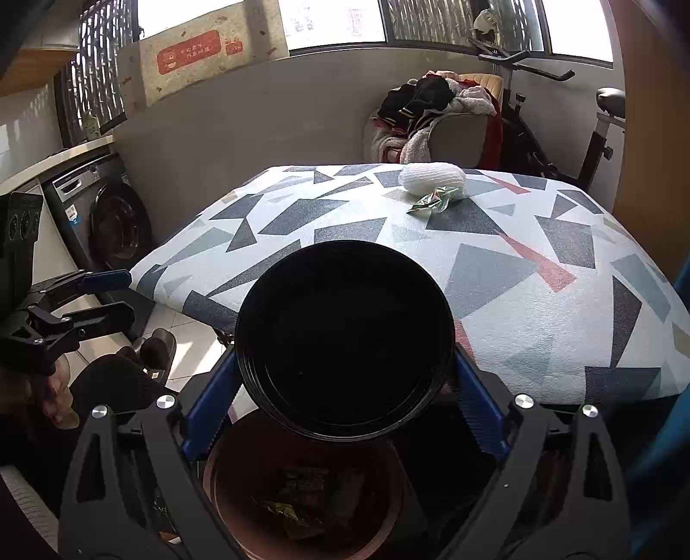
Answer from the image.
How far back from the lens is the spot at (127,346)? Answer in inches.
31.1
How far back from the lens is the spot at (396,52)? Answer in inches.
40.5
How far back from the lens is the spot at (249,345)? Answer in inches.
4.4
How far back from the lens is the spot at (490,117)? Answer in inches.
31.8
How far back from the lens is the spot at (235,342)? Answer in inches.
4.1
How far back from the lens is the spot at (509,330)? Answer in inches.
7.9
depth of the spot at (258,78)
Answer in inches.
39.3
